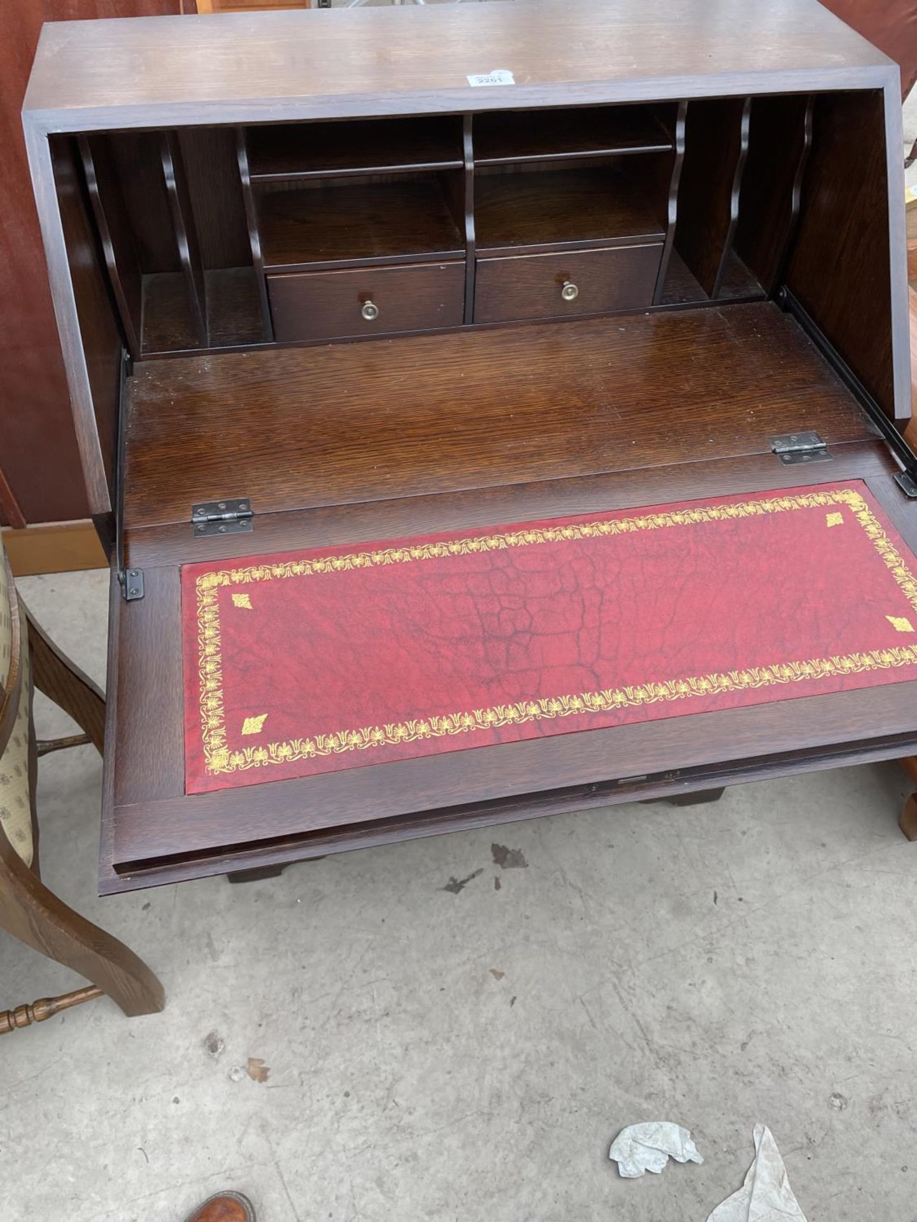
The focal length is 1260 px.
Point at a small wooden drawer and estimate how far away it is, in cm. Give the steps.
Pixel: (366, 300)
Opposite edges: (270, 309), (463, 292)
Apparent size = √((463 - 270)² + (309 - 292)²) = 194 px
Real size ≈ 20.8 cm
Distance = focal length · real size / apparent size = 1260 · 20.8 / 194 = 135.1 cm
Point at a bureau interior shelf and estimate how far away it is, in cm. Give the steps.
Pixel: (353, 147)
Opposite edges: (248, 154), (461, 142)
Apparent size = √((461 - 248)² + (154 - 142)²) = 213 px
Real size ≈ 22.1 cm
Distance = focal length · real size / apparent size = 1260 · 22.1 / 213 = 130.7 cm
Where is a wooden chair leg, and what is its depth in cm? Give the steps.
Pixel: (65, 682)
Opposite edges: (18, 600), (104, 739)
Apparent size = √((104 - 18)² + (739 - 600)²) = 163 px
Real size ≈ 19.8 cm
Distance = focal length · real size / apparent size = 1260 · 19.8 / 163 = 153.1 cm
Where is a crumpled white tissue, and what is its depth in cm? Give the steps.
Pixel: (652, 1147)
Opposite edges: (608, 1154), (692, 1142)
Apparent size = √((692 - 608)² + (1154 - 1142)²) = 85 px
Real size ≈ 9.8 cm
Distance = focal length · real size / apparent size = 1260 · 9.8 / 85 = 145.3 cm
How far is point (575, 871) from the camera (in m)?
1.671
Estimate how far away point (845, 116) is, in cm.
131.1
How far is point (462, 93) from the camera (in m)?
1.201
